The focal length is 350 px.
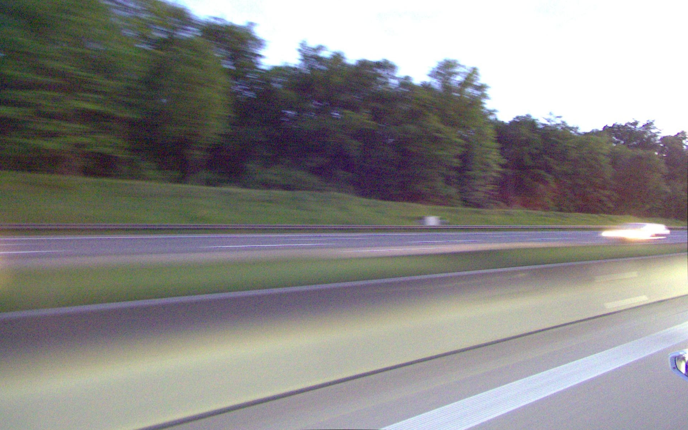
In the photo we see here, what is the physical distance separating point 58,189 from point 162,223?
9.19 meters

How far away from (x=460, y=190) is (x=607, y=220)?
86.8ft

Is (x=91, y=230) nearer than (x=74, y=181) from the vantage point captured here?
Yes

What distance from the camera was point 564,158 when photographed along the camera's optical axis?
71593mm

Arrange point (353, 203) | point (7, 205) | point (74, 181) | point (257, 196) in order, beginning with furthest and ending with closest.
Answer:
1. point (353, 203)
2. point (257, 196)
3. point (74, 181)
4. point (7, 205)

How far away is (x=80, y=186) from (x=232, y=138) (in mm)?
25229

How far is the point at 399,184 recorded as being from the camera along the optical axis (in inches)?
1882

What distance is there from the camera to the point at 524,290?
16.1 ft

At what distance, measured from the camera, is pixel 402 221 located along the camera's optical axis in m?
38.1

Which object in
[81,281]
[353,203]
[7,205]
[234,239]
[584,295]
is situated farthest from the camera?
[353,203]

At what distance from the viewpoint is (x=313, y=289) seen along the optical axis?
337cm

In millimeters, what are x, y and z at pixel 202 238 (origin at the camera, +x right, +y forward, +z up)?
(-8696, 21336, -1183)

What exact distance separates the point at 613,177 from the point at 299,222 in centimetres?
7674

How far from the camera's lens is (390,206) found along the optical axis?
137 feet

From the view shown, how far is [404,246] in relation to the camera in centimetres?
1878

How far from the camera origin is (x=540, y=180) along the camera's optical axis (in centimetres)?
7699

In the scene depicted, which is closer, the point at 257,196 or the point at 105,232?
the point at 105,232

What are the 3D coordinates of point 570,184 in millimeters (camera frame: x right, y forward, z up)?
(44967, 70908, 6321)

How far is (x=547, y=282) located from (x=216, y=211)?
27249mm

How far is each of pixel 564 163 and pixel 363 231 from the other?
184 ft

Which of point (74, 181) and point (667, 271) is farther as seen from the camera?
point (74, 181)

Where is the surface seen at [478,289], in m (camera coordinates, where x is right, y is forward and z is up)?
(1.67, 4.46, -0.88)

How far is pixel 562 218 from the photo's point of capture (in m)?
58.0
